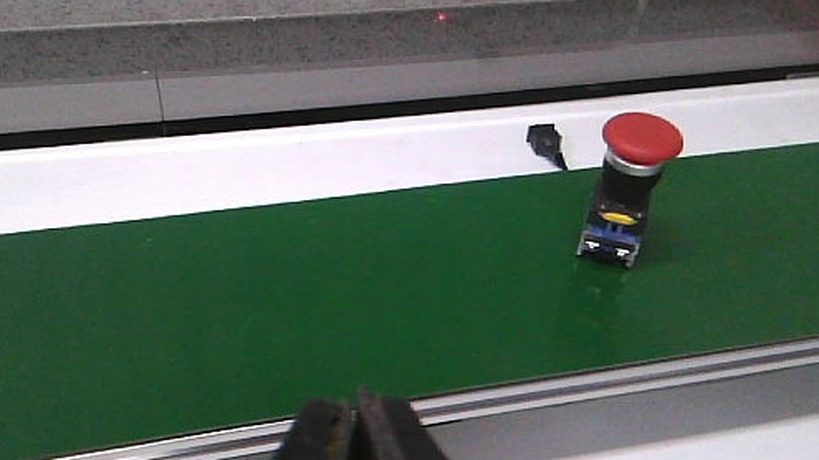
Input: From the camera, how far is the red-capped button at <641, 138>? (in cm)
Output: It's roughly 39.1 cm from the lens.
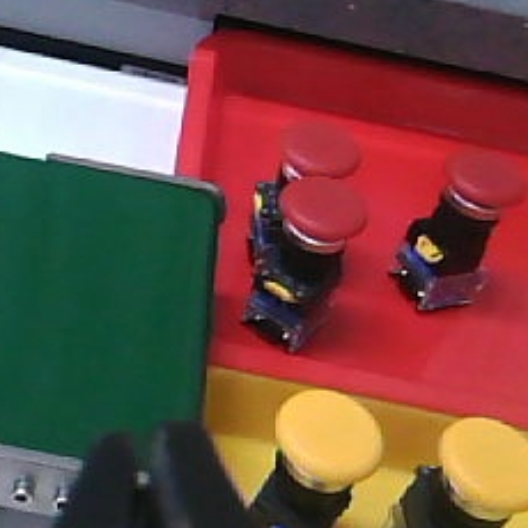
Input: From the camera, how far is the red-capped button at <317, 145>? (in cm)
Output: It's roughly 51.1 cm from the lens.
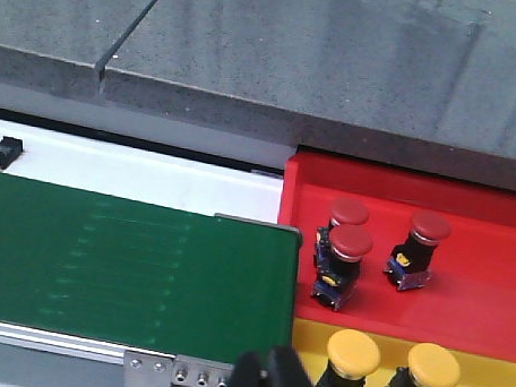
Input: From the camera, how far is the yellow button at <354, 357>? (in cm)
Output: It's roughly 38.6 cm from the lens.
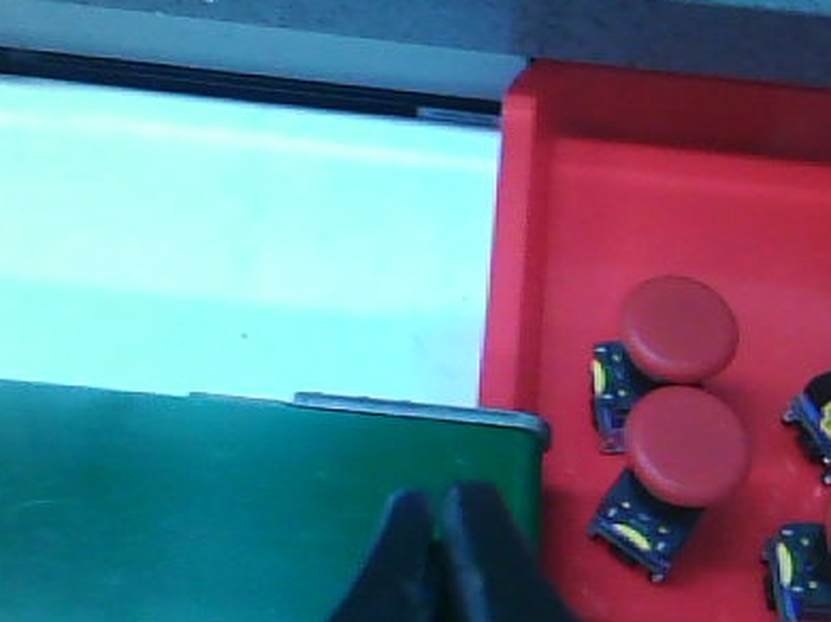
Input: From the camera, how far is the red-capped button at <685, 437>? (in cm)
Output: It's roughly 31.2 cm from the lens.
